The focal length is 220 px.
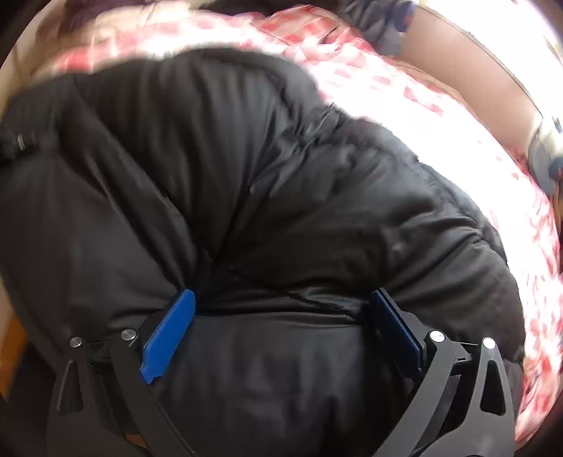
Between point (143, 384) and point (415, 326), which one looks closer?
point (143, 384)

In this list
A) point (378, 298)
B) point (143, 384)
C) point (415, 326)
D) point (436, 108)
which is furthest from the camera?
point (436, 108)

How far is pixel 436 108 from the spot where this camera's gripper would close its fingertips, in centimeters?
83.0

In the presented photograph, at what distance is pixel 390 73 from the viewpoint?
599 mm

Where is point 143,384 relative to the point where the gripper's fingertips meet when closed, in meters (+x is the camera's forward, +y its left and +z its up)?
(-0.088, 0.041, -0.008)

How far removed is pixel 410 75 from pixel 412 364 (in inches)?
40.69

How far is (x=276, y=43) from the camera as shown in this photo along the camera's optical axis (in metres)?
0.566

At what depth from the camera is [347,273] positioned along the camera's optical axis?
0.115 m

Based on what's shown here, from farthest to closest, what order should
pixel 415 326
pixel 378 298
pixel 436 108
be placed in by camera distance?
pixel 436 108
pixel 378 298
pixel 415 326

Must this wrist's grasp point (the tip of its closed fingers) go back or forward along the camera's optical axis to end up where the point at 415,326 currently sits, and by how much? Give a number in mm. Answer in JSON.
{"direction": "back", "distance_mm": 55}

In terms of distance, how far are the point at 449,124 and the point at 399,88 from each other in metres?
0.218

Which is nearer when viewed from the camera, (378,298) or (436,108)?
(378,298)

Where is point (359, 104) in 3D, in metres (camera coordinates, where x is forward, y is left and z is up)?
(0.446, -0.189, 0.307)

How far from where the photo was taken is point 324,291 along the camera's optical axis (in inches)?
4.58

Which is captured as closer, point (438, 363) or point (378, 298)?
point (438, 363)

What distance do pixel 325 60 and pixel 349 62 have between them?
0.094 meters

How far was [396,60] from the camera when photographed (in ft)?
2.223

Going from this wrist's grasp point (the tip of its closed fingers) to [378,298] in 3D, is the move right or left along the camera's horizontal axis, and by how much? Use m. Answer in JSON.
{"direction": "right", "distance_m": 0.049}

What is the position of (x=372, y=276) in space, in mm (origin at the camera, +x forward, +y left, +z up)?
(114, -51, -26)

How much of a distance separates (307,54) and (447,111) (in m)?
0.549

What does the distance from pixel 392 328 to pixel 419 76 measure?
41.51 inches

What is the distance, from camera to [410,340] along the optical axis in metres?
0.068

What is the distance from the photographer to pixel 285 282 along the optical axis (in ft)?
0.386

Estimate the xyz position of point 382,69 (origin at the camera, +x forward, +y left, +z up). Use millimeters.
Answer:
(600, -386, 617)

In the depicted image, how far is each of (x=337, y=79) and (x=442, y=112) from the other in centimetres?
41.3

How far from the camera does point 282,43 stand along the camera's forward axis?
57.6 centimetres

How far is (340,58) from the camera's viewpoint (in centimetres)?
58.3
